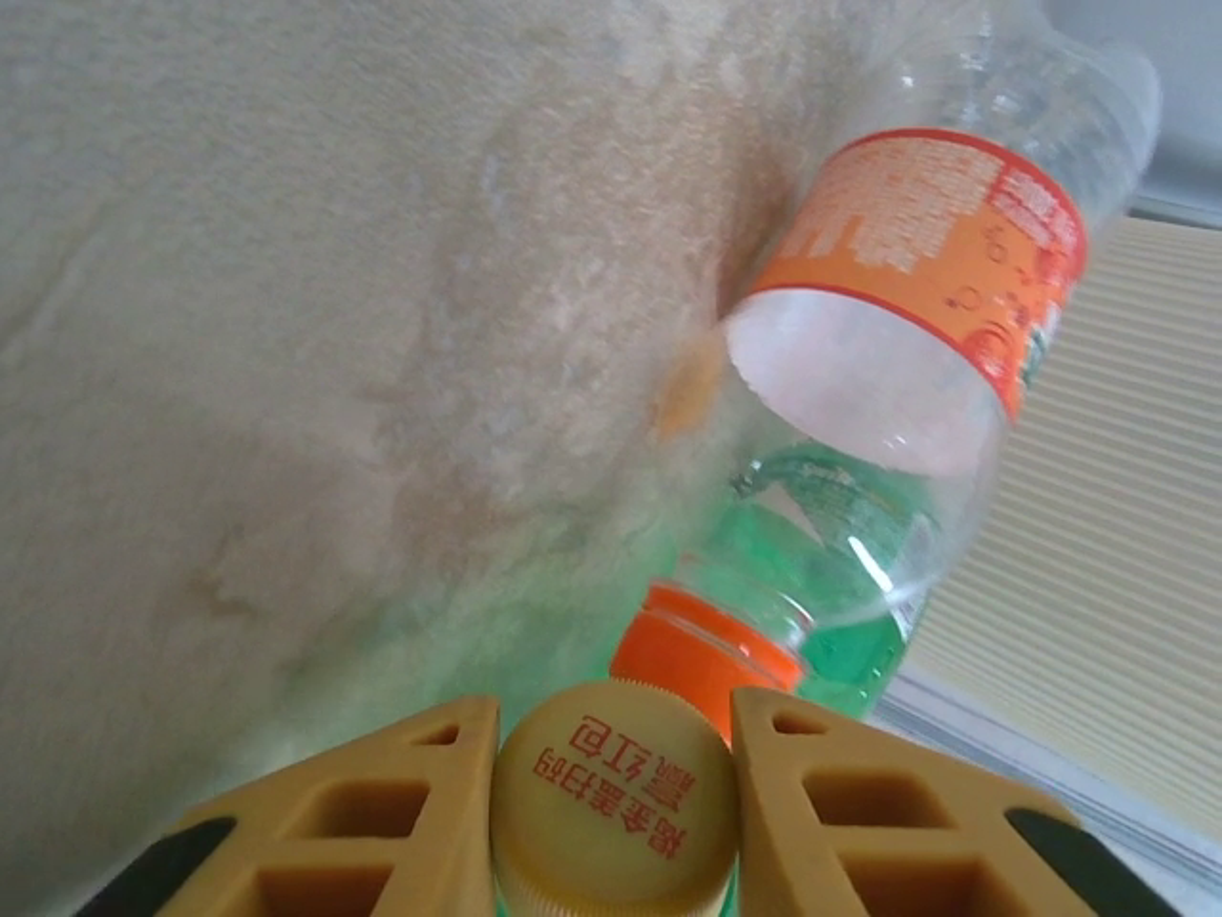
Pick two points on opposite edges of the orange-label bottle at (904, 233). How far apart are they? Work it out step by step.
Actual span ≈ 5.1 cm
Opposite edges: (813, 189), (1060, 309)
Span in pixels = √((1060 − 813)² + (309 − 189)²) = 275 px
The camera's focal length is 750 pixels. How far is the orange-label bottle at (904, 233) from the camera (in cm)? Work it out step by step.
Depth = focal length × actual span ÷ span in pixels = 750 × 5.1 ÷ 275 = 13.9 cm
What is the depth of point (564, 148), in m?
0.09
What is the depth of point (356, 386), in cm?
7.8
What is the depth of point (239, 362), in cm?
6.5
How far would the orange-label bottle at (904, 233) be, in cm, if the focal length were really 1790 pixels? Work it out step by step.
Depth = focal length × actual span ÷ span in pixels = 1790 × 5.1 ÷ 275 = 33.2 cm
